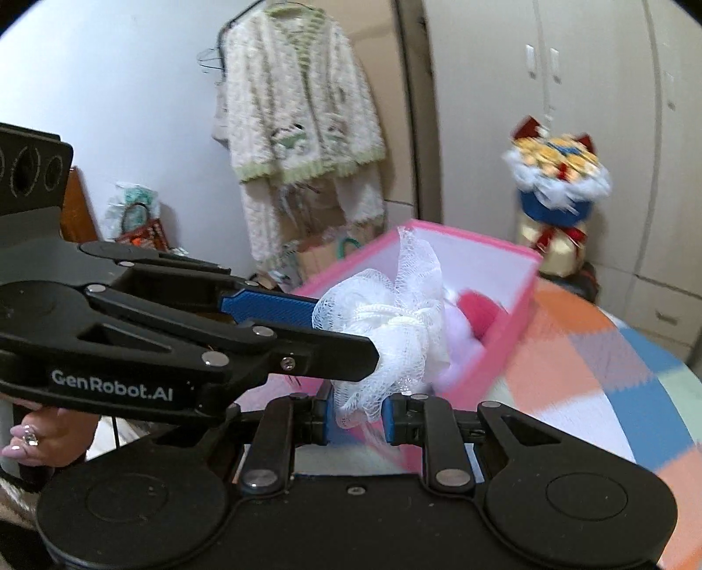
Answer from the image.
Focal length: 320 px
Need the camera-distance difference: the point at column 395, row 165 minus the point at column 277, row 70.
Compared with the point at column 277, row 70, the point at column 395, row 165 is farther from the lens by 40.7 cm.
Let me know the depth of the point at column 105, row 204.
The estimated depth of the point at column 105, row 204 from the camera is 105.9 cm.
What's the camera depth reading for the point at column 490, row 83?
The depth at the point at column 490, row 83 is 72.7 cm.
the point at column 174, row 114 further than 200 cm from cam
no
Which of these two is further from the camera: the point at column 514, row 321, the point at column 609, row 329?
Of the point at column 514, row 321 and the point at column 609, row 329, the camera is farther from the point at column 609, row 329.
